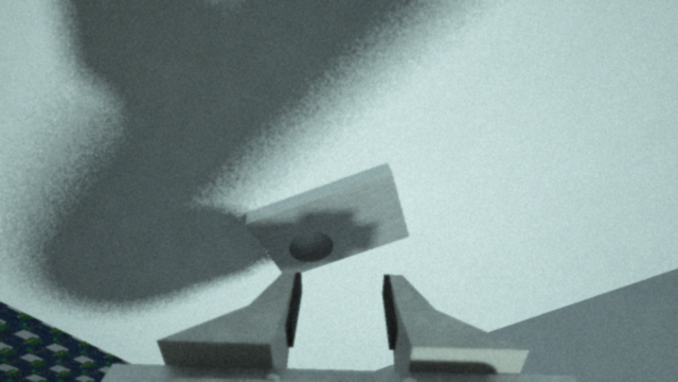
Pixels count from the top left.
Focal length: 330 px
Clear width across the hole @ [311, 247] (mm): 24
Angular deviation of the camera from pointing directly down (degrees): 40
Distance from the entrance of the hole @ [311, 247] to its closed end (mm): 5
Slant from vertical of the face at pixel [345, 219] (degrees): 90
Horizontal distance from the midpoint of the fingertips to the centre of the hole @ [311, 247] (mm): 29
